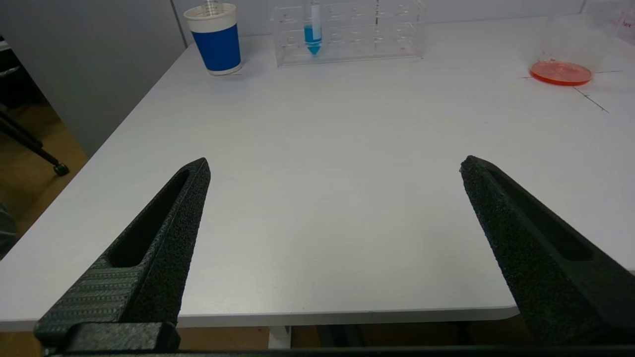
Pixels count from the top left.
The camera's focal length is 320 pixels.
**i need the depth for the point at x=97, y=211**
31 cm

**i need the depth for the blue-pigment tube at x=313, y=34**
51 cm

**i need the depth for the point at x=128, y=44**
74 cm

**i need the depth for the point at x=302, y=140**
37 cm

